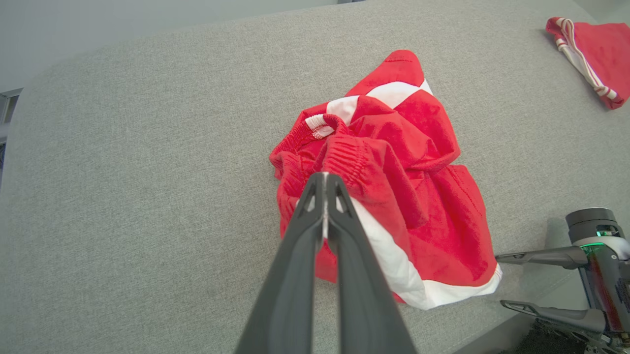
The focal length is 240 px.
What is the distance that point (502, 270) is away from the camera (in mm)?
252

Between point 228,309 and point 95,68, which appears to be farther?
point 95,68

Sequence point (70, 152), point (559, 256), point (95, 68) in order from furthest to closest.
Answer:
1. point (95, 68)
2. point (70, 152)
3. point (559, 256)

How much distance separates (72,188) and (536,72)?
61.4cm

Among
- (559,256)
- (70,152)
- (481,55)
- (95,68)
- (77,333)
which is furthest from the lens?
(481,55)

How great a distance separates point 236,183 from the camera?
0.244 metres

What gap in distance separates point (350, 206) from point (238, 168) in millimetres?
188

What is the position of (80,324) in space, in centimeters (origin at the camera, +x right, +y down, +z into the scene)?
(-20.8, 14.1, 19.7)

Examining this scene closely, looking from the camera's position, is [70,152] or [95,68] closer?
[70,152]

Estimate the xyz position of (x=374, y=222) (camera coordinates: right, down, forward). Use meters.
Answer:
(0.031, 0.028, 0.122)

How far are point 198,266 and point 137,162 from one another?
0.127 m

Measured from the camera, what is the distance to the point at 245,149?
257 mm

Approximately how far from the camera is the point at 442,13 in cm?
37.6

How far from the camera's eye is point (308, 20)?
1.109 feet

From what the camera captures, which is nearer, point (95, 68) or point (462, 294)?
point (462, 294)

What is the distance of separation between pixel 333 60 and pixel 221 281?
0.283m

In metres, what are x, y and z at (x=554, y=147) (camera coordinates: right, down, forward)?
(0.314, -0.027, 0.300)

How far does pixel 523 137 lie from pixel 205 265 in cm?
39.6

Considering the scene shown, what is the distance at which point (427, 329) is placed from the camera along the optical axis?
0.230 metres

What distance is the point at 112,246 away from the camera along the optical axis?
219 mm

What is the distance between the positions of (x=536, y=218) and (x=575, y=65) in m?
0.287

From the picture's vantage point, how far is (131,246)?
22.0 cm

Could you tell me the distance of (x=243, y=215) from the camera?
235 mm
